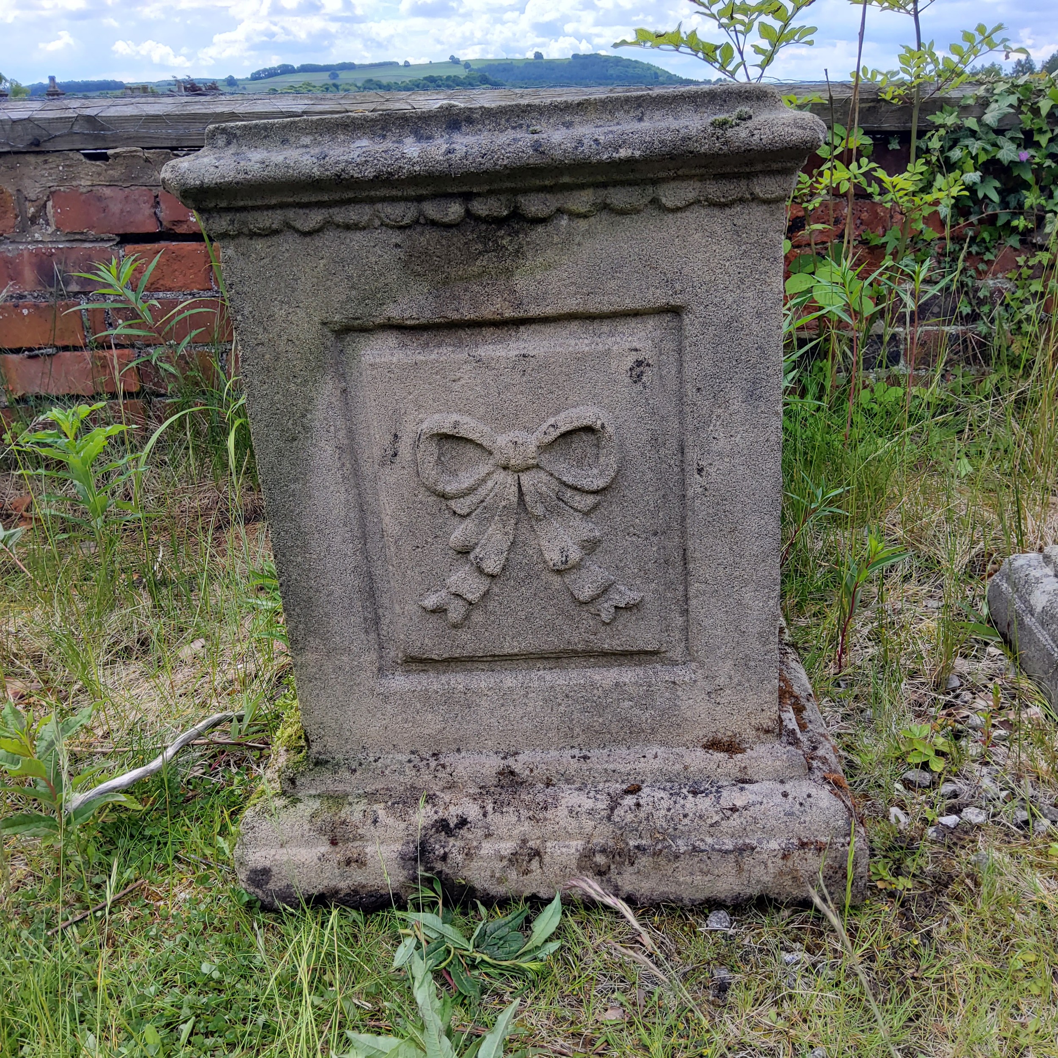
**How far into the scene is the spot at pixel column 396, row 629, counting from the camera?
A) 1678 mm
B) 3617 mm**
A

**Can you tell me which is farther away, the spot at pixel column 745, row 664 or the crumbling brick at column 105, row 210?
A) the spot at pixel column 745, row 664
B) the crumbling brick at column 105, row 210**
B

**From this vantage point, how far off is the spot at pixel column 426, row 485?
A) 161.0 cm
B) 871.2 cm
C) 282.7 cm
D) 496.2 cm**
A

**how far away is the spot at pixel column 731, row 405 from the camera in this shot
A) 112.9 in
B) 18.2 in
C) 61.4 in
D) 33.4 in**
C

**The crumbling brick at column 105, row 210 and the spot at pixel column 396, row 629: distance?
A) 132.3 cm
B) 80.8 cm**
A

